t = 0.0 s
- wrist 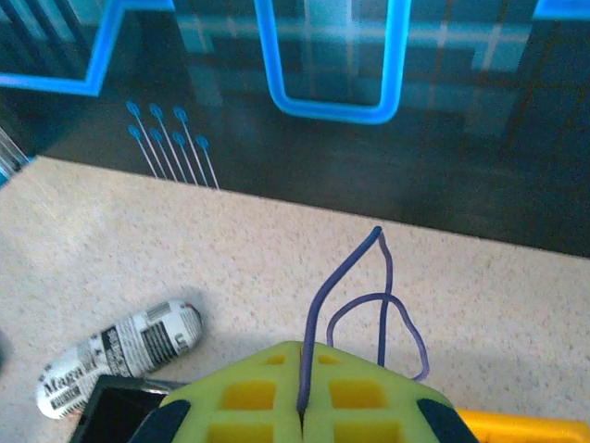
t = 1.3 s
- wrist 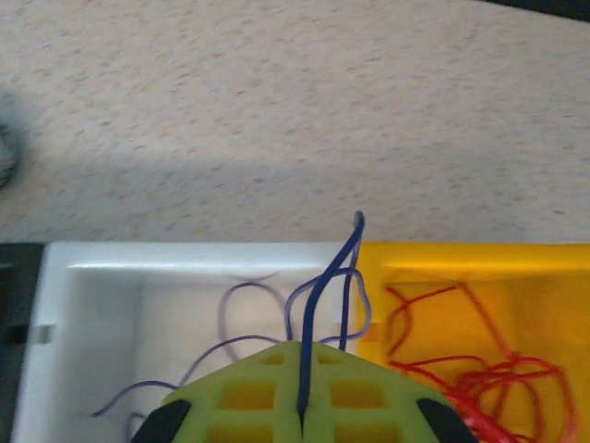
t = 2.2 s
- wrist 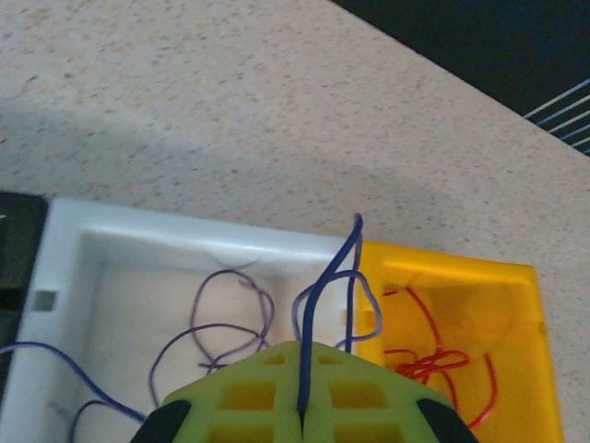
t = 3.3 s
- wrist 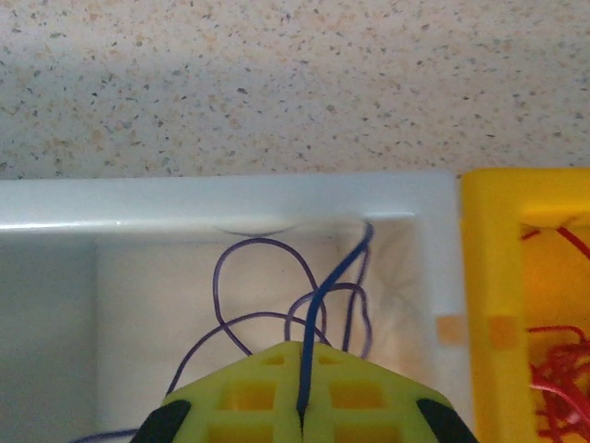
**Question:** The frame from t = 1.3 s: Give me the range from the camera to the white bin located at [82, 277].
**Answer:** 0.142 meters

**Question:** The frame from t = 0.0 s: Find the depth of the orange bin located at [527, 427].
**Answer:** 0.236 meters

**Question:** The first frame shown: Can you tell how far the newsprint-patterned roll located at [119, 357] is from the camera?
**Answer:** 0.346 meters

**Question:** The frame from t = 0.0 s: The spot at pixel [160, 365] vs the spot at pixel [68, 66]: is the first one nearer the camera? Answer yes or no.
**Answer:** Yes

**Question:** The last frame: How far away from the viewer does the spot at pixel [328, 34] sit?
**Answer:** 0.164 meters

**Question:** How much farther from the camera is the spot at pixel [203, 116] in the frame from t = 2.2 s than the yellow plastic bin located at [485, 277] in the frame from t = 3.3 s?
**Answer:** 0.163 meters

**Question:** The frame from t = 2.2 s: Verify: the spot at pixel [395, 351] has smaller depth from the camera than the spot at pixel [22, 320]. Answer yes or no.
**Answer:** No

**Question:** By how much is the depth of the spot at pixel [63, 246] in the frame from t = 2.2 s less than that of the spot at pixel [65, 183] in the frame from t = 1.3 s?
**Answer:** 0.109 meters

